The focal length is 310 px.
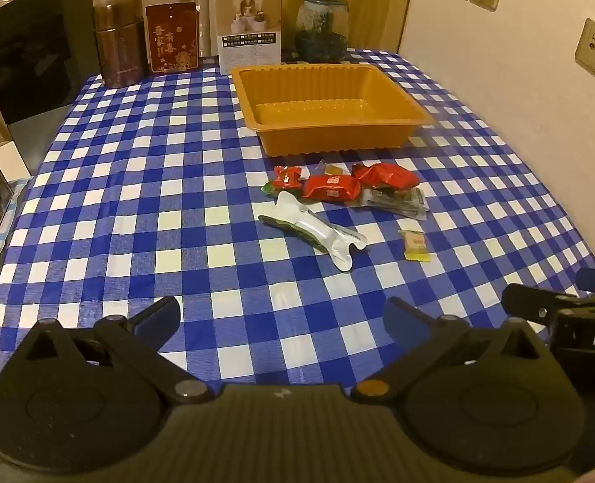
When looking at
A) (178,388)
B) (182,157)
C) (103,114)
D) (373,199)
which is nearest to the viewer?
(178,388)

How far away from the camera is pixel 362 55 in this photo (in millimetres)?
711

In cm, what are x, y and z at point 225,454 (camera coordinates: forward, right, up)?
(4.3, -1.2, -3.7)

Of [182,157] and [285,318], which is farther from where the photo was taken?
[182,157]

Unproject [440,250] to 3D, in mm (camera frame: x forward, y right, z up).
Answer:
(335, 167, -12)

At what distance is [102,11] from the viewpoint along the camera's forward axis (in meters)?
0.39

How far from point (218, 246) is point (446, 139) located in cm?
43.0

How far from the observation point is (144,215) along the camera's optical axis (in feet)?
1.08

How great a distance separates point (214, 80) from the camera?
56.1 centimetres

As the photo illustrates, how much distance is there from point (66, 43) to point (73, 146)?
45.3cm

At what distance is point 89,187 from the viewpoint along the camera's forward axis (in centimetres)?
34.6

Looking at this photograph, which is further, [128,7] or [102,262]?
[128,7]

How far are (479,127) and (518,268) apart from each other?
0.36m

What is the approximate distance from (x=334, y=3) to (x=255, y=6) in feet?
0.58

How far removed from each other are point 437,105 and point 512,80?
18.5 centimetres

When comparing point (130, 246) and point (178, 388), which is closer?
point (178, 388)

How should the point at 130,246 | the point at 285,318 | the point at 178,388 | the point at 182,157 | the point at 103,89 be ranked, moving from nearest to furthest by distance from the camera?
the point at 178,388, the point at 285,318, the point at 130,246, the point at 182,157, the point at 103,89

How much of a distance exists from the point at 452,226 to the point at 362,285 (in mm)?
157

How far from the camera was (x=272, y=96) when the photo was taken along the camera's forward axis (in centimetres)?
49.9

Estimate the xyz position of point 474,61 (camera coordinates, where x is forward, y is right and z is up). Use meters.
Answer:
(0.526, 0.404, 0.393)

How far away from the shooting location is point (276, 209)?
0.34 meters

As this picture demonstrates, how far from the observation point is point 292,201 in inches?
13.17

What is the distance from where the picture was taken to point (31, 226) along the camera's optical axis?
0.29 meters
